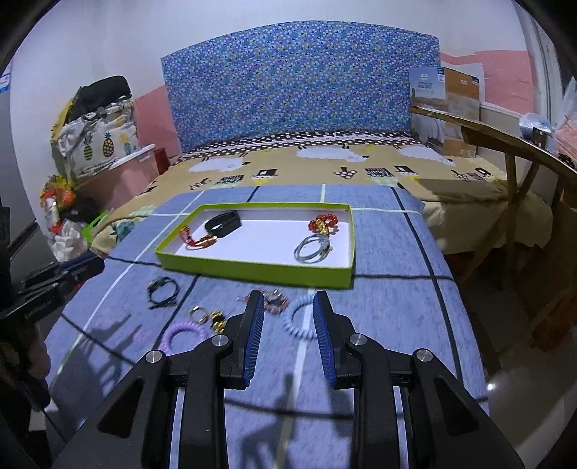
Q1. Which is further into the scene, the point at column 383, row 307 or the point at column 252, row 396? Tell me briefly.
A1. Probably the point at column 383, row 307.

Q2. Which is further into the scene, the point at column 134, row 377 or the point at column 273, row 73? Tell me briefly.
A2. Probably the point at column 273, row 73.

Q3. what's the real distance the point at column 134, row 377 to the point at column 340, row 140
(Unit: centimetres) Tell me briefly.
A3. Roughly 138.7 cm in a straight line.

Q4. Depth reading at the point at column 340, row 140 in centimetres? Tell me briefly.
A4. Depth: 121.2 cm.

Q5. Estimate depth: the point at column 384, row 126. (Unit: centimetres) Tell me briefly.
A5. Around 125.9 cm.

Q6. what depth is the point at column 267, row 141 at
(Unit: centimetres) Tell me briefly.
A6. Close to 129.7 cm.

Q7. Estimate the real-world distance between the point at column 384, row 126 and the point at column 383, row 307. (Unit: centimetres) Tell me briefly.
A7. It comes to 146.2 cm.

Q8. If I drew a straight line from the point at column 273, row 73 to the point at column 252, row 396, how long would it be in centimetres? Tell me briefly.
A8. Looks like 154.7 cm.

